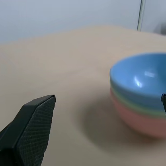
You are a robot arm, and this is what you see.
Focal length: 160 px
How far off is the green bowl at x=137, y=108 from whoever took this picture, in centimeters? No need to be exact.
about 17 centimeters
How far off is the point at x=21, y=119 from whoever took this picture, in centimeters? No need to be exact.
about 7 centimeters
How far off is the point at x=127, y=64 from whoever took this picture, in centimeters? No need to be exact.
about 25 centimeters
